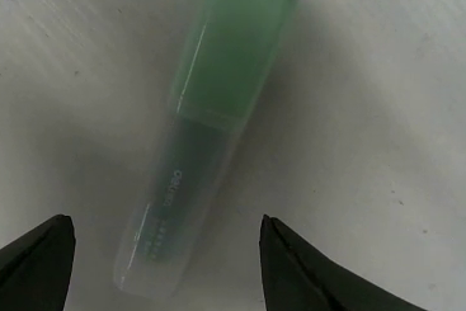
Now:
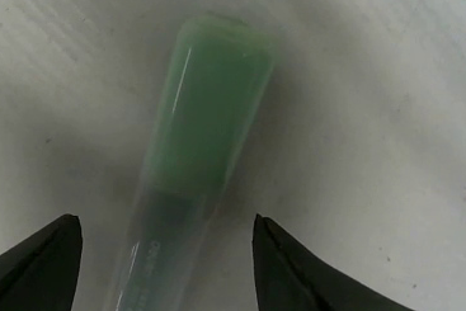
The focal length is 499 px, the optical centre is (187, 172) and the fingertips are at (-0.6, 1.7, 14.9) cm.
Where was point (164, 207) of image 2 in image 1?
[188, 134]
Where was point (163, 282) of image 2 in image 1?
[184, 211]
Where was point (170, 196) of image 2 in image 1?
[195, 123]
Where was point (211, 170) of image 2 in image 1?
[236, 97]
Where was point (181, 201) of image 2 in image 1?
[206, 129]
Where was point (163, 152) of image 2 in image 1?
[190, 76]
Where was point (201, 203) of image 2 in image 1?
[224, 133]
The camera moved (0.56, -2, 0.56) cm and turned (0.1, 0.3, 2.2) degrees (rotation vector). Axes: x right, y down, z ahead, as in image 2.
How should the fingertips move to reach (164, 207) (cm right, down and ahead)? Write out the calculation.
In image 1: (188, 134)
Lens distortion: small
Without the rotation = (188, 134) rotated by (-0.1, -0.3, -2.2) degrees = (184, 135)
Parallax in y = 135 − 207 = -72 px
Pixels from centre = 135 − 172 = -37 px
Depth = (focal length × move down − pixels from centre × move ahead) ÷ parallax = (499 × (-2) − (-37) × 0.56) ÷ (-72) = (-998 − (-20.72)) ÷ (-72) = -977.28 ÷ (-72) = 13.6 cm
Right of the camera = (x − centre x) × depth ÷ focal length = (164 − 187) × 13.6 ÷ 499 = -0.6 cm
Down from the camera = (y − centre y) × depth ÷ focal length = (207 − 172) × 13.6 ÷ 499 = 1.0 cm
Offset = (right, down, depth) − fingertips = (-0.6, 1.0, 13.6) − (-0.6, 1.7, 14.9) = (0.0, -0.7, -1.3) cm
Between the fingers? maybe
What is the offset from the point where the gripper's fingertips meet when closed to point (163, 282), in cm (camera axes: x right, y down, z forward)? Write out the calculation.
In image 1: (184, 211)
Lens distortion: small
Without the rotation = (184, 211) rotated by (-0.1, -0.3, -2.2) degrees = (183, 212)
Parallax in y = 212 − 282 = -70 px
Pixels from centre = 212 − 172 = 40 px
Depth = (focal length × move down − pixels from centre × move ahead) ÷ parallax = (499 × (-2) − 40 × 0.56) ÷ (-70) = (-998 − 22.4) ÷ (-70) = -1020.4 ÷ (-70) = 14.6 cm
Right of the camera = (x − centre x) × depth ÷ focal length = (163 − 187) × 14.6 ÷ 499 = -0.7 cm
Down from the camera = (y − centre y) × depth ÷ focal length = (282 − 172) × 14.6 ÷ 499 = 3.2 cm
Offset = (right, down, depth) − fingertips = (-0.7, 3.2, 14.6) − (-0.6, 1.7, 14.9) = (-0.1, 1.5, -0.3) cm
Between the fingers? yes
